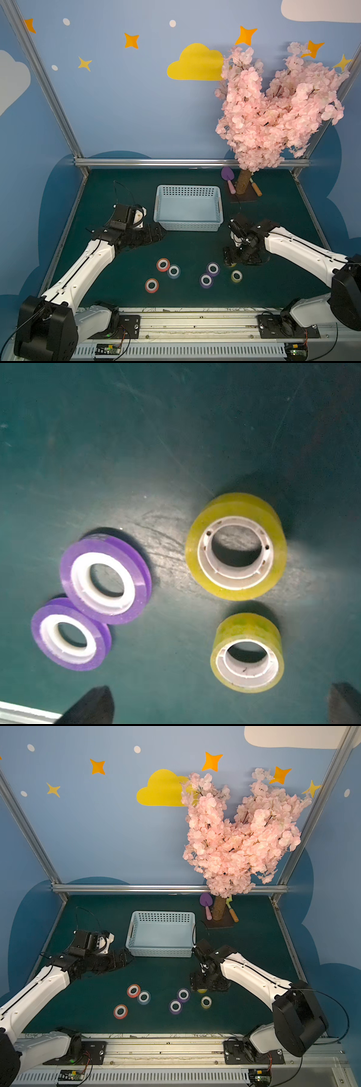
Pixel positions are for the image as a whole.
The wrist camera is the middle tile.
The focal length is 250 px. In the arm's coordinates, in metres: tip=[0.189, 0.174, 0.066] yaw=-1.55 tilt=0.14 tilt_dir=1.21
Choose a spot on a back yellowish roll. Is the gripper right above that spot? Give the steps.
Back yellowish roll: pixel (235, 546)
Spot straight below the gripper: (230, 609)
Offset right in the picture ≈ 0.002 m
Offset up in the picture ≈ 0.038 m
Picture right, in the arm's axes = (cos(yaw), sin(yaw)) = (cos(-1.55), sin(-1.55)) = (0.021, -1.000)
Picture up, in the arm's axes = (-sin(yaw), cos(yaw)) = (1.000, 0.021)
Move = offset right × picture right + offset up × picture up = 0.002 × (0.021, -1.000) + 0.038 × (1.000, 0.021) = (0.038, -0.001) m
Goal = tip + move = (0.189, 0.174) + (0.038, -0.001) = (0.227, 0.173) m
Length of the move = √(0.038² + (-0.001)²) = 0.038 m
Lined up (within 0.02 m)? 0.038 ≥ 0.02, so no
